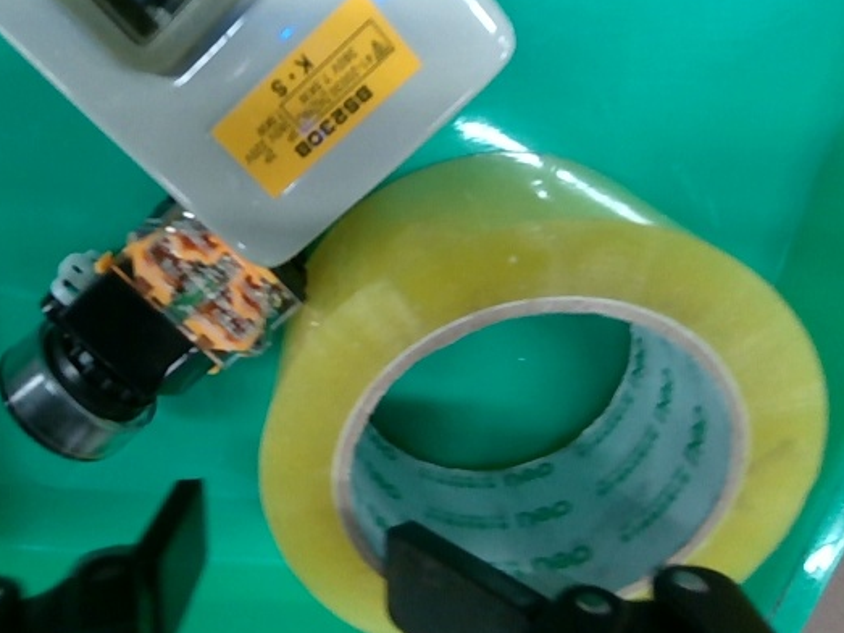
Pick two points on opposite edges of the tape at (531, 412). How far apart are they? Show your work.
True size ≈ 10.2 cm
Edge pixels: (263, 438), (800, 327)
Size in the image = √((800 − 263)² + (438 − 327)²) = 548 px
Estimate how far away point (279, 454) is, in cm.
11.9
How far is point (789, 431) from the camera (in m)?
0.123
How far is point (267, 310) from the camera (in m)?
0.128
